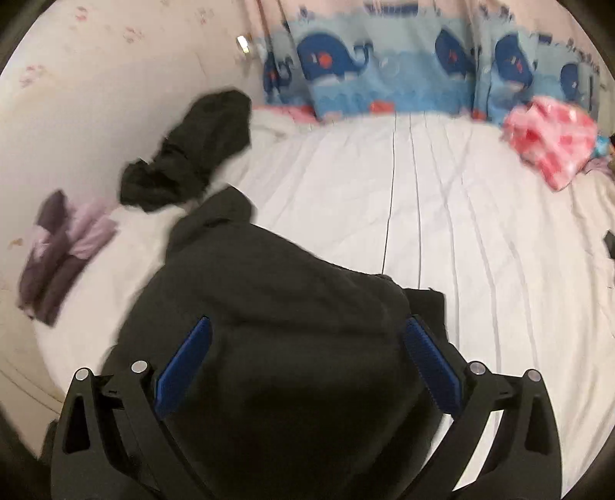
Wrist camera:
Query: I need to know: is point (459, 130) over 30 cm from the camera?
Result: Yes.
Query: What's the additional depth of point (258, 99) compared with point (424, 122)? Round it.
Result: Approximately 39 cm.
Query: Depth comparison between point (421, 167) and point (343, 254): which is farther?
Result: The more distant is point (421, 167).
Query: So how far away from us is point (130, 278) in this picture? Round it.
Result: Approximately 41 cm.
